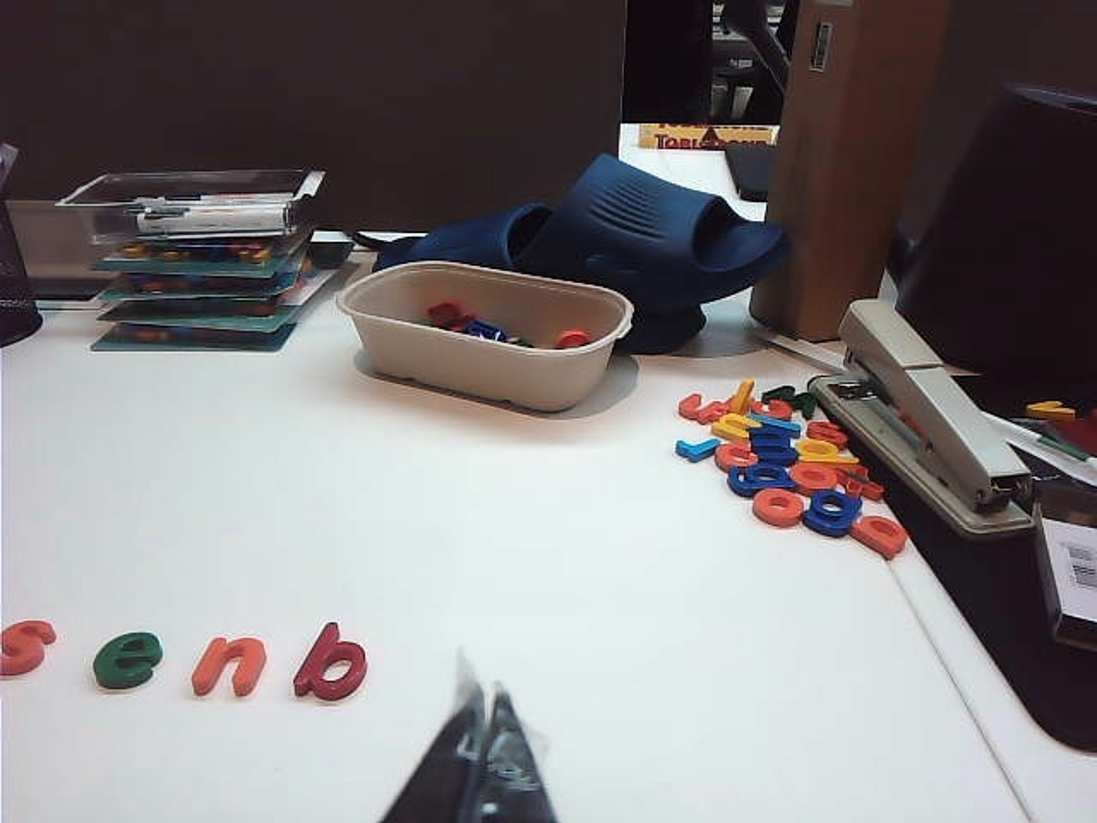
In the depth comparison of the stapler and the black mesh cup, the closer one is the stapler.
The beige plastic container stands 47 millimeters high.
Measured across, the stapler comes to 53 millimeters.
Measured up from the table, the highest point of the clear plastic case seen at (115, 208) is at 84 millimeters.
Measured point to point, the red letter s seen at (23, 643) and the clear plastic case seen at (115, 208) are 379 millimeters apart.
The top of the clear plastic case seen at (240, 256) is 52 millimeters above the table.
